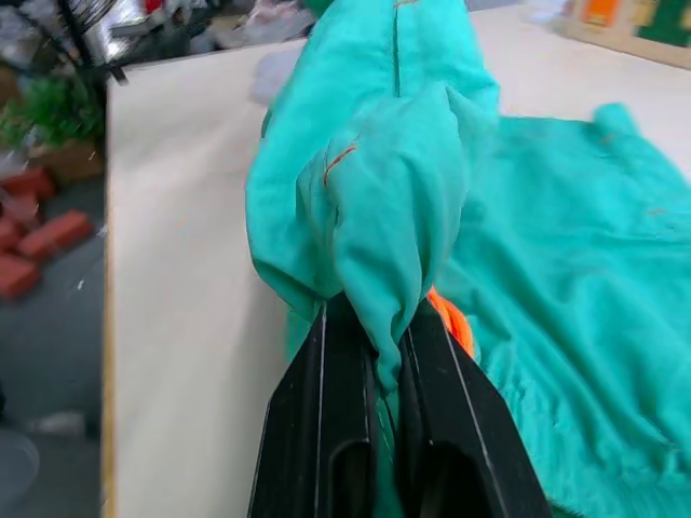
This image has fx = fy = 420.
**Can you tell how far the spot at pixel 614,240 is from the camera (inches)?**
8.9

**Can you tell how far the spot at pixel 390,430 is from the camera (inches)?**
2.6

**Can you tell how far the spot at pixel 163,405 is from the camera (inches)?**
7.7

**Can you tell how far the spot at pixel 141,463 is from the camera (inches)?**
6.7

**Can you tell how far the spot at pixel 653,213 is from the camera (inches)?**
9.9

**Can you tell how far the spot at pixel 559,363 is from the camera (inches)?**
6.1

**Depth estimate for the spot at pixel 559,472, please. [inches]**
5.0

